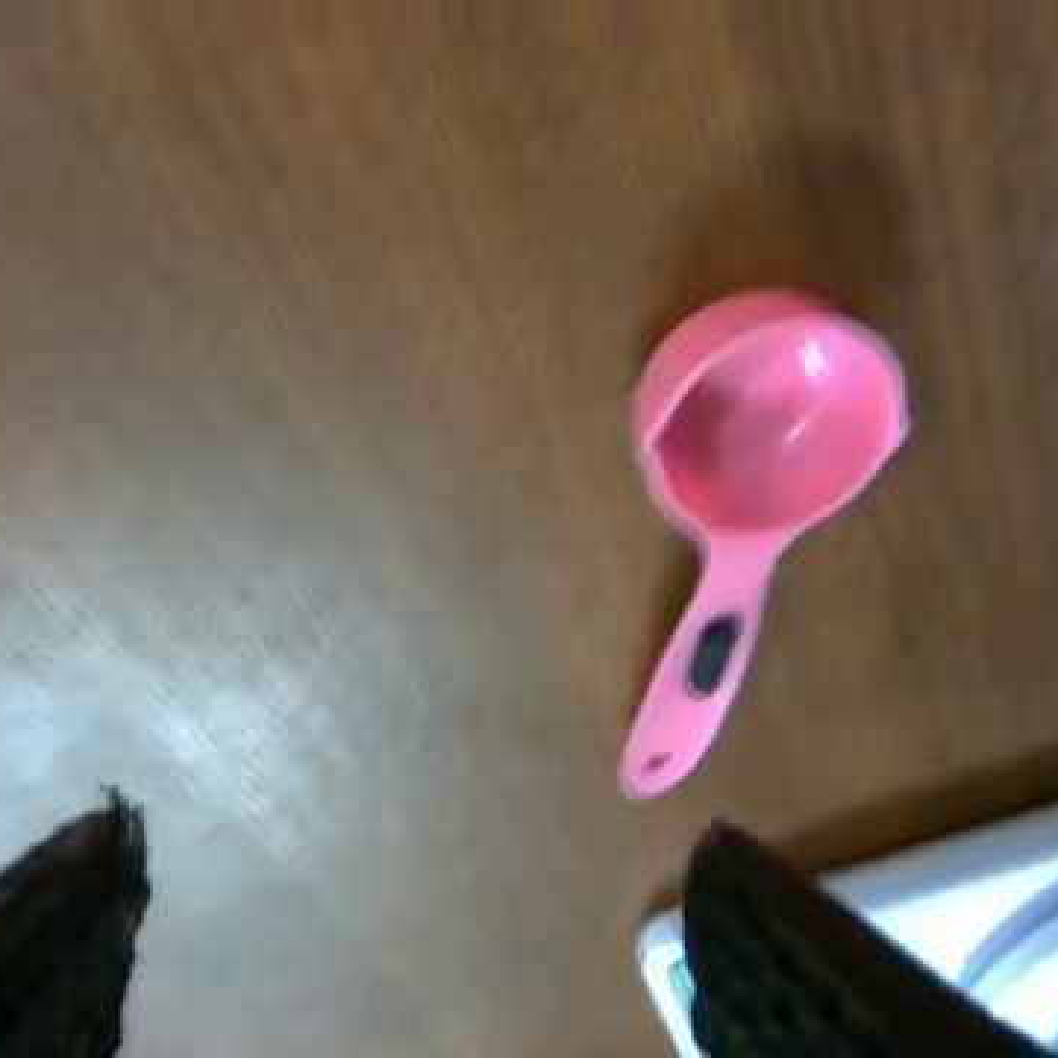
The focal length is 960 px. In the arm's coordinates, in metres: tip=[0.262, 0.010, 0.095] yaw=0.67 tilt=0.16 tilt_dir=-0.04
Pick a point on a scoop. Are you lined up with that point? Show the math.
Scoop: at (756, 442)
Spot straight below the gripper: (359, 410)
Offset right in the image ≈ 0.078 m
Offset up in the image ≈ -0.007 m
Image right, in the arm's axes = (cos(yaw), sin(yaw)) = (cos(0.67), sin(0.67)) = (0.784, 0.621)
Image up, in the arm's axes = (-sin(yaw), cos(yaw)) = (-0.621, 0.784)
Move = offset right × image right + offset up × image up = 0.078 × (0.784, 0.621) + (-0.007) × (-0.621, 0.784) = (0.065, 0.043) m
Goal = tip + move = (0.262, 0.010) + (0.065, 0.043) = (0.327, 0.053) m
Distance to move = √(0.065² + 0.043²) = 0.078 m
Lined up (within 0.02 m)? 0.078 ≥ 0.02, so no
